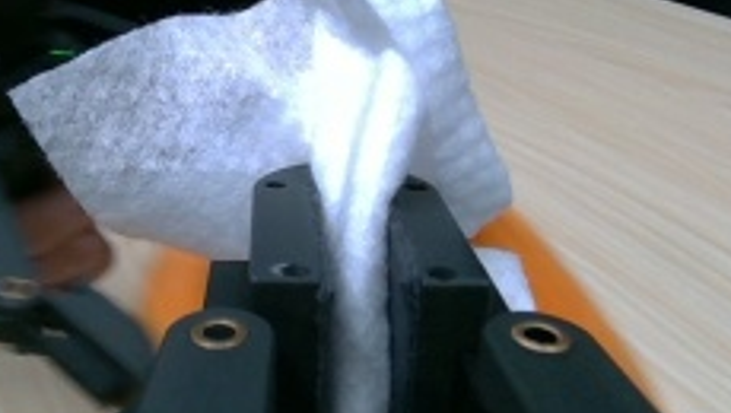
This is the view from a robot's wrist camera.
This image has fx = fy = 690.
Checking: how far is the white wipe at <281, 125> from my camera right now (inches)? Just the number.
4.3
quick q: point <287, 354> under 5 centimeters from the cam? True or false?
False.
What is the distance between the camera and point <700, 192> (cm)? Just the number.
37.6
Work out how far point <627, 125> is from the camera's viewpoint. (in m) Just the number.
0.426
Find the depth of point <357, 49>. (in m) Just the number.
0.109
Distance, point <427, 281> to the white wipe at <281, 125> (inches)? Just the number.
1.7
